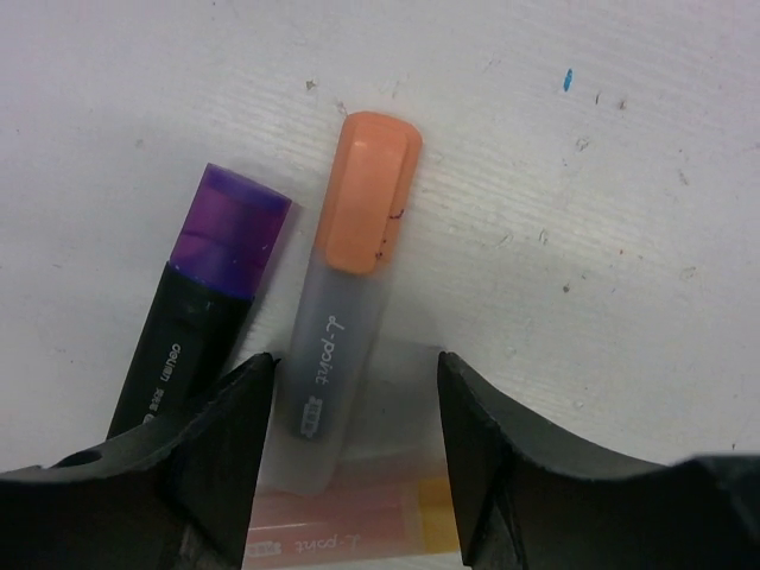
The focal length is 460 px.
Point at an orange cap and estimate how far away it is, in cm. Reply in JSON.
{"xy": [378, 145], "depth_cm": 12.9}
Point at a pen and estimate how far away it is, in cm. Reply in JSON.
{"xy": [235, 216], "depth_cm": 13.2}
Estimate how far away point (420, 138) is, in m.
0.137
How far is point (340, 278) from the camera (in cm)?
13.5
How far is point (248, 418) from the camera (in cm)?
11.4
